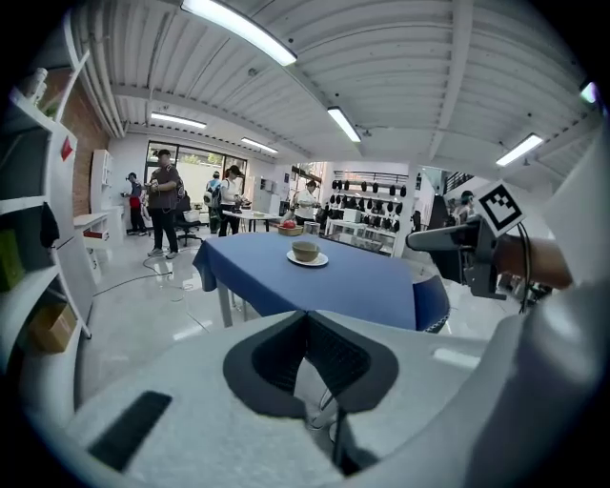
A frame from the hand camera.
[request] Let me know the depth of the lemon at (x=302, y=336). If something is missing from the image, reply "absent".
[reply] absent
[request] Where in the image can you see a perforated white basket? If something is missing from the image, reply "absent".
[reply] absent
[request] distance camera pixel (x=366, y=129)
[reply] About 2.49 m
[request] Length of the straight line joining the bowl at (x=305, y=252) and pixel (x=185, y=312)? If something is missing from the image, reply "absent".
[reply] About 1.34 m
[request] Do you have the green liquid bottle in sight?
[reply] No
